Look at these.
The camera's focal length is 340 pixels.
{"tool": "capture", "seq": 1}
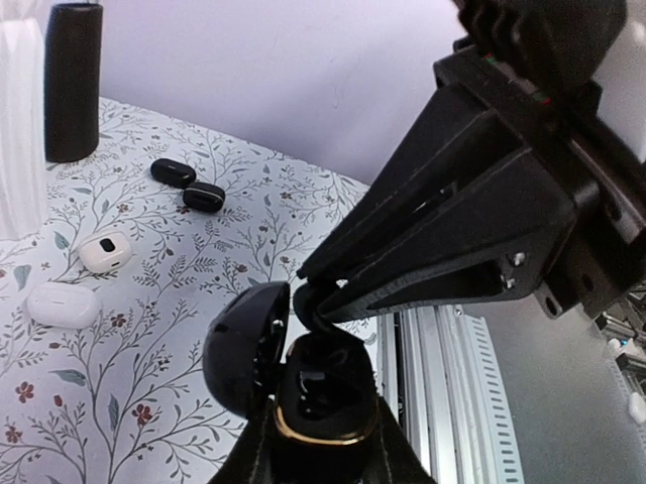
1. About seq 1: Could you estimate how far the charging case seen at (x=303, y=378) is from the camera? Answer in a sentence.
In camera coordinates, the charging case seen at (x=303, y=378) has a depth of 0.079 m.
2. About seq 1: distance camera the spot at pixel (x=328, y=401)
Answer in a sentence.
Looking through the camera, the spot at pixel (x=328, y=401) is about 0.074 m away.
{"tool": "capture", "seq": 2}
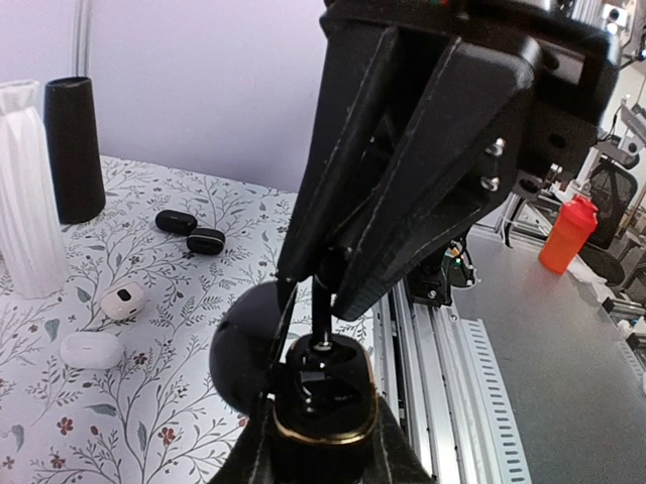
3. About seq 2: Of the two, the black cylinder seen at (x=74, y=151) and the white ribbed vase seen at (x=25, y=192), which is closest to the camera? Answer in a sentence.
For the black cylinder seen at (x=74, y=151) versus the white ribbed vase seen at (x=25, y=192), closer to the camera is the white ribbed vase.
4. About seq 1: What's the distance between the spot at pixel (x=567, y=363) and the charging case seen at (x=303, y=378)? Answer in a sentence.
A string stretched from the spot at pixel (x=567, y=363) to the charging case seen at (x=303, y=378) would measure 0.538 m.
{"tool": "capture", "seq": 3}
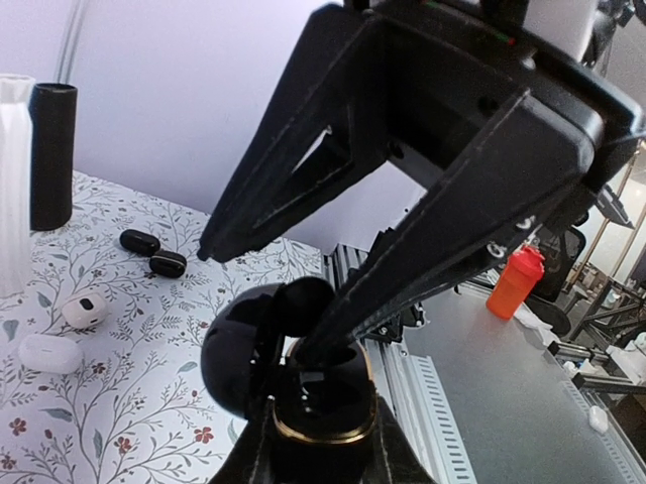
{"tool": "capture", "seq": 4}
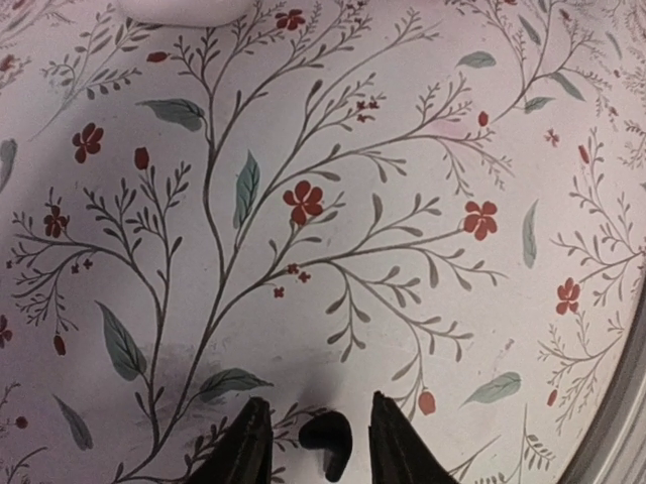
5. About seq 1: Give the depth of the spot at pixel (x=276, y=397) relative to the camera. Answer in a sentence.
The distance from the camera to the spot at pixel (x=276, y=397) is 0.074 m.
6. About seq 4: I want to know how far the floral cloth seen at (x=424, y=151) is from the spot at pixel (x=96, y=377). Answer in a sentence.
The direct distance between the floral cloth seen at (x=424, y=151) and the spot at pixel (x=96, y=377) works out to 0.160 m.
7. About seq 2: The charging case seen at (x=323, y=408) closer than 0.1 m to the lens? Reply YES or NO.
YES
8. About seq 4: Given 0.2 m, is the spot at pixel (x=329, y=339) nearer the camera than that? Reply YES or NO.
YES
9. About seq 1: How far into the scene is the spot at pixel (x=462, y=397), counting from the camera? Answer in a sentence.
By my estimate, the spot at pixel (x=462, y=397) is 0.315 m from the camera.
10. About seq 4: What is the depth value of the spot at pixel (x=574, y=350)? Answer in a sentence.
The range from the camera to the spot at pixel (x=574, y=350) is 0.131 m.
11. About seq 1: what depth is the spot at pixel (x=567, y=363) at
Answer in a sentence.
The z-distance from the camera to the spot at pixel (x=567, y=363) is 0.416 m.
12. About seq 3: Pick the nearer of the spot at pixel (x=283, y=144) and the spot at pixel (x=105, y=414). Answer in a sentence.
Looking at the spot at pixel (x=283, y=144) and the spot at pixel (x=105, y=414), the camera sits closer to the spot at pixel (x=283, y=144).
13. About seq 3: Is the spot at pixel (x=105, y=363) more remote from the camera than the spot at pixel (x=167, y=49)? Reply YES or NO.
NO
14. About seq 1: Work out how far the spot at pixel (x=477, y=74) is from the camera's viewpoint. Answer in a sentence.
The distance between the lens and the spot at pixel (x=477, y=74) is 0.092 m.
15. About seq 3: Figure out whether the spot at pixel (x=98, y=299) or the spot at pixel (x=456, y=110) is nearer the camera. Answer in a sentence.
From the camera's viewpoint, the closer of the spot at pixel (x=456, y=110) and the spot at pixel (x=98, y=299) is the spot at pixel (x=456, y=110).
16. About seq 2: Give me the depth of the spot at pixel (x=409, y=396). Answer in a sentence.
The estimated depth of the spot at pixel (x=409, y=396) from the camera is 0.333 m.
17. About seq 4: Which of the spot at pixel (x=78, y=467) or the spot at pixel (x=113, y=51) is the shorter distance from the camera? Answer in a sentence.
Looking at the spot at pixel (x=78, y=467) and the spot at pixel (x=113, y=51), what sits nearer the lens is the spot at pixel (x=78, y=467).
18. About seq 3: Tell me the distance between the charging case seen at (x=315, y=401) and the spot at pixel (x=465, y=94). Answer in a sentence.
The distance of the charging case seen at (x=315, y=401) from the spot at pixel (x=465, y=94) is about 0.083 m.
